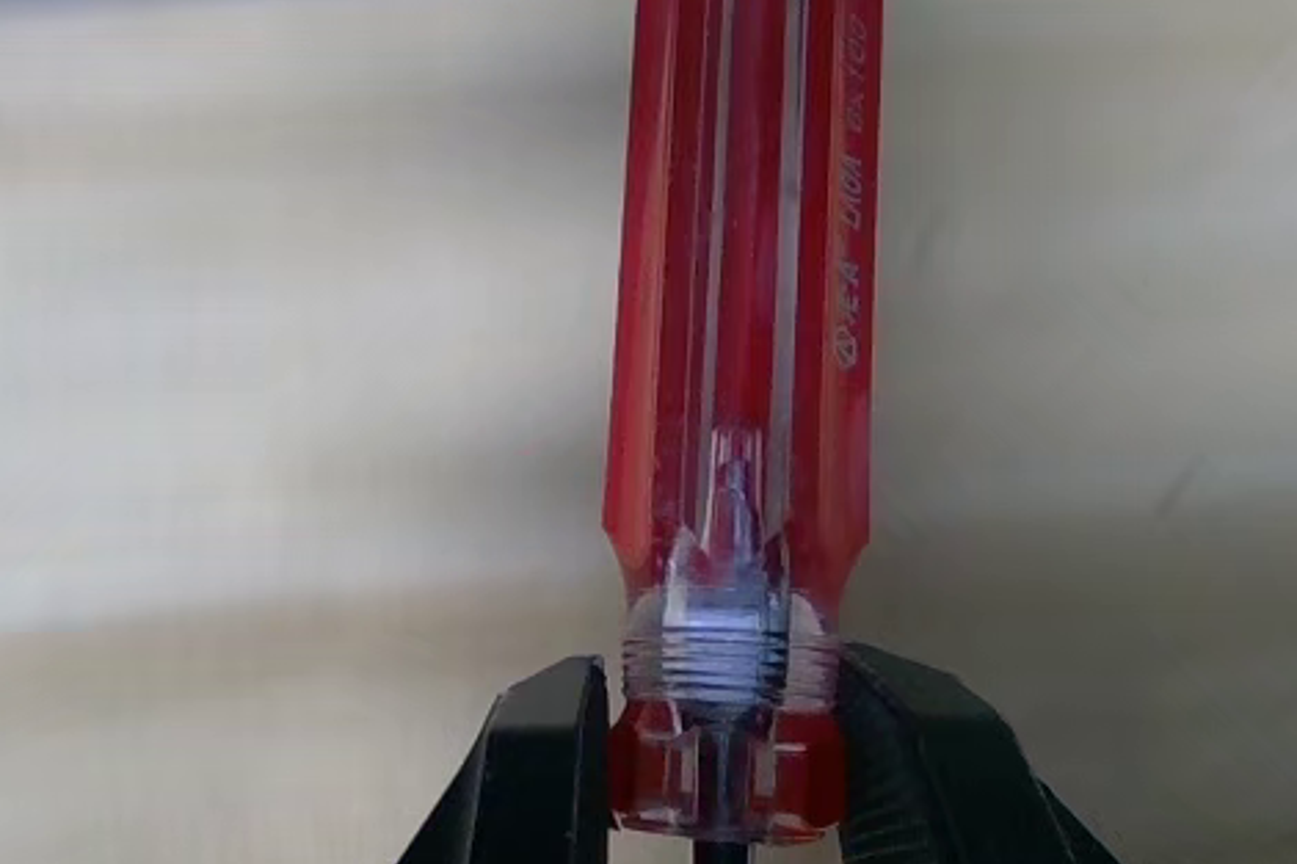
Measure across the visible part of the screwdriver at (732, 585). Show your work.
Real span ≈ 1.9 cm
Edge pixels: (627, 583), (842, 589)
Span in the image = √((842 - 627)² + (589 - 583)²) = 215 px
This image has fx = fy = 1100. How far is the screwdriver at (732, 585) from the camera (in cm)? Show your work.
Depth = focal length · real span / span in the image = 1100 · 1.9 / 215 = 9.7 cm
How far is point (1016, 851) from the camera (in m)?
0.068
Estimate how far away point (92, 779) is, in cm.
14.2
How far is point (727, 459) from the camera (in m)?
0.096
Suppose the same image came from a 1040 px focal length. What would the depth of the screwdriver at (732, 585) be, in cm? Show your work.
Depth = focal length · real span / span in the image = 1040 · 1.9 / 215 = 9.2 cm
